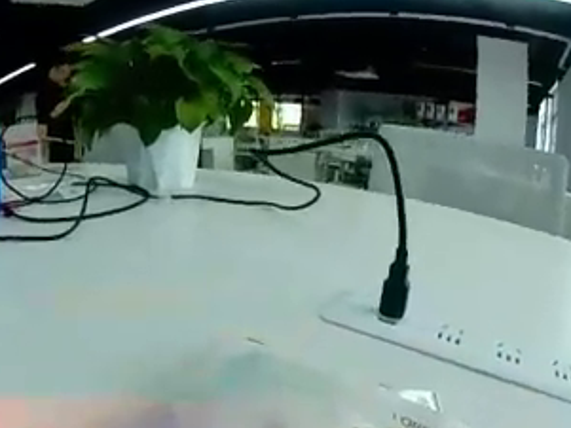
what's the real distance the surface at x=141, y=4 to the white power strip @ x=530, y=375
A) 5059 mm B) 1117 mm C) 1849 mm D) 3058 mm
Answer: A
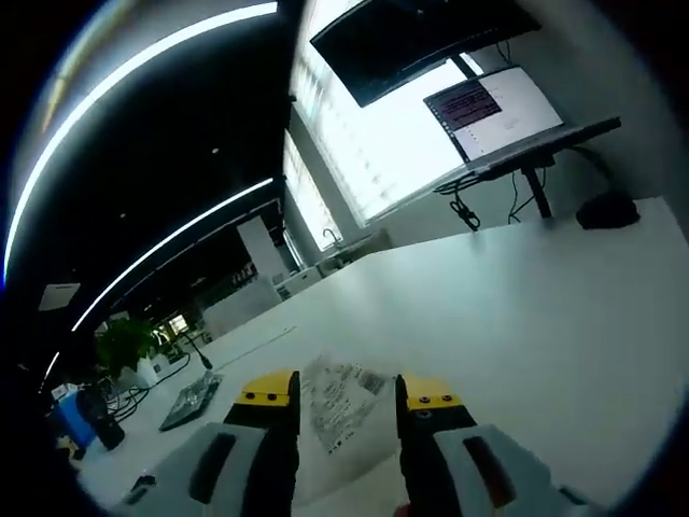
what's the real distance the table @ x=518, y=311 to the laptop @ x=492, y=113
A) 1286 mm B) 1934 mm C) 855 mm D) 568 mm
Answer: D
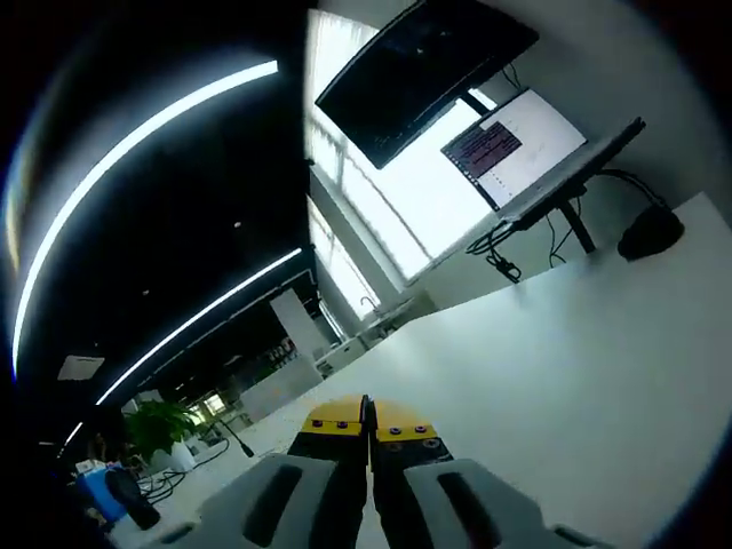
what's the real distance the surface at x=347, y=159 to the lit monitor @ x=509, y=143
A) 1602 mm B) 2390 mm
Answer: A
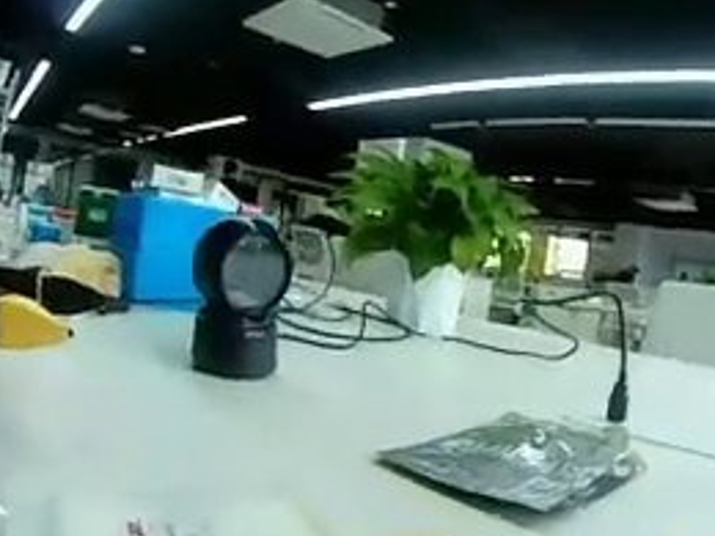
what's the real distance the surface at x=633, y=122 to the grey sheet packet @ x=521, y=463
A) 4833 mm B) 21401 mm C) 10170 mm
Answer: A
